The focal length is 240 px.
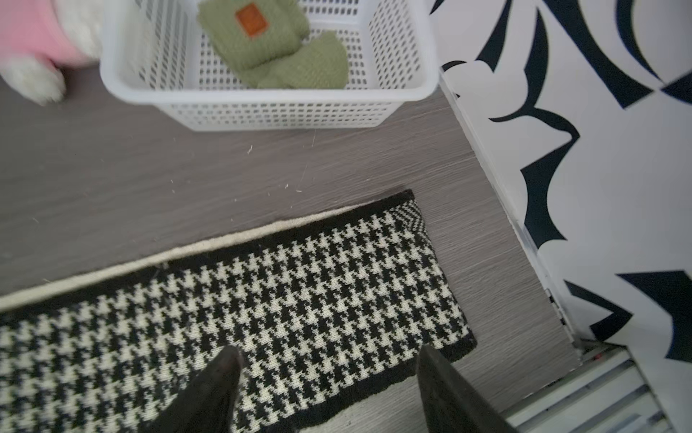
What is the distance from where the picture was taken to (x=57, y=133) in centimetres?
31.2

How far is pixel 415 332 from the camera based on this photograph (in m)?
0.291

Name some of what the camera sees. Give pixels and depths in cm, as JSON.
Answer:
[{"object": "scarf", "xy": [262, 300], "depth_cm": 28.6}]

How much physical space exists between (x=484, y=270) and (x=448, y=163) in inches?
5.86

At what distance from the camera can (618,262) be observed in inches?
11.57

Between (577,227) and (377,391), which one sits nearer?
(377,391)

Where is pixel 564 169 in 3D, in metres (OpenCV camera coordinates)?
(0.297, -0.058, 0.317)

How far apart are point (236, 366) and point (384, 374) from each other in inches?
9.51

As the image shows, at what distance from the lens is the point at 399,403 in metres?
0.067

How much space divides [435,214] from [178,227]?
13.11 inches

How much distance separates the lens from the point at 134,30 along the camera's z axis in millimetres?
250

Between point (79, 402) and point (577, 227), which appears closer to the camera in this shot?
point (79, 402)

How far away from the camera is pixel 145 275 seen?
278 mm

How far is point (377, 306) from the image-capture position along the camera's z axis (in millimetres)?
296

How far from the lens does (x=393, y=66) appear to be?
12.74 inches

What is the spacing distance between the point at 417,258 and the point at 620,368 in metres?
0.283

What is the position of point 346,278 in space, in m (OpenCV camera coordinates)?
(0.011, 0.070, 0.301)

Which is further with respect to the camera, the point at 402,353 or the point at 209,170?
the point at 209,170
